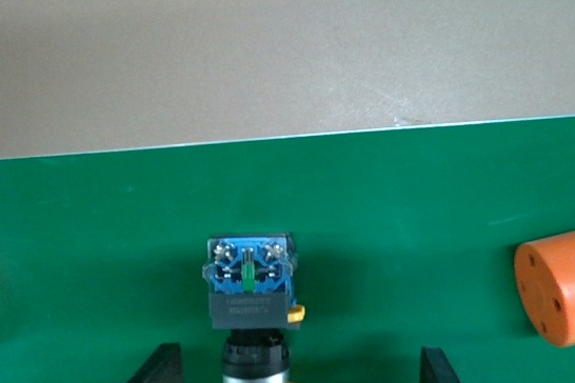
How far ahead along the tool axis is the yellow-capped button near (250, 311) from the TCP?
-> 0.5 centimetres
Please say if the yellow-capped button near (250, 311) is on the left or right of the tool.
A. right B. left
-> B
